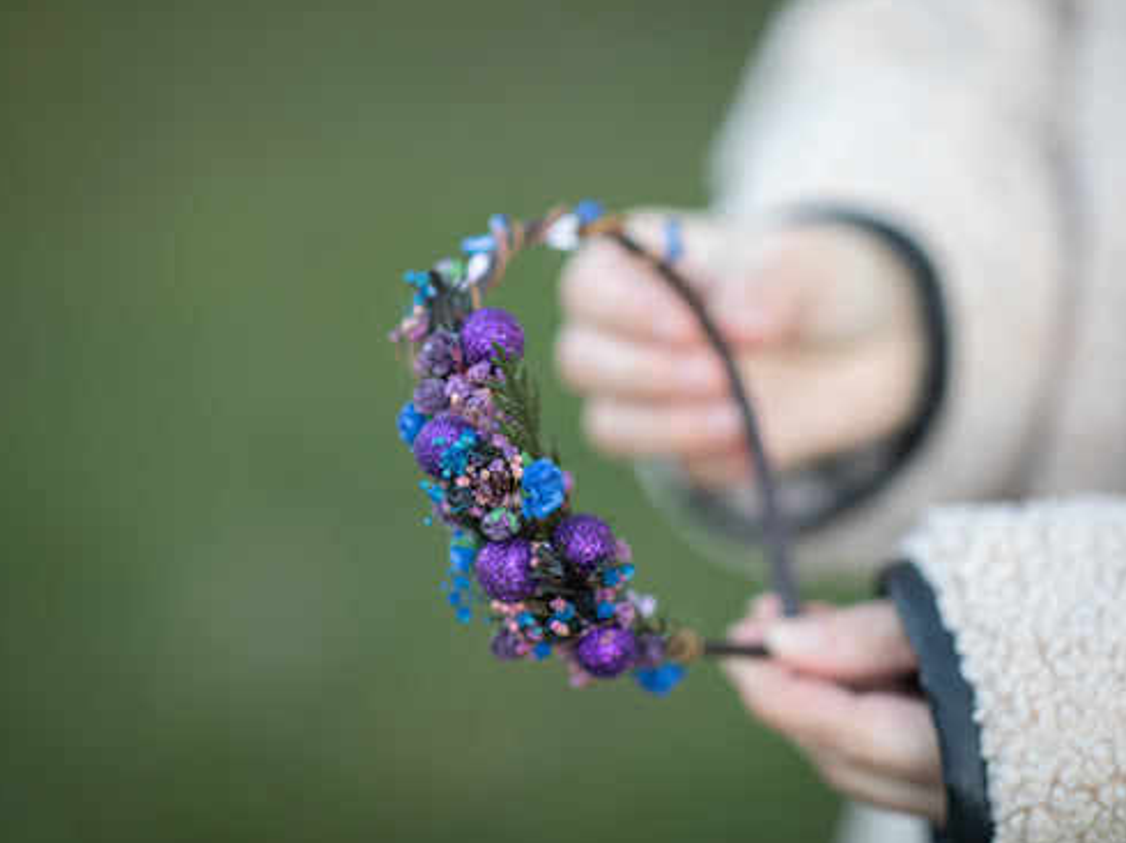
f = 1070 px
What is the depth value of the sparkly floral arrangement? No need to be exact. The scene depth at the sparkly floral arrangement is 29 centimeters.
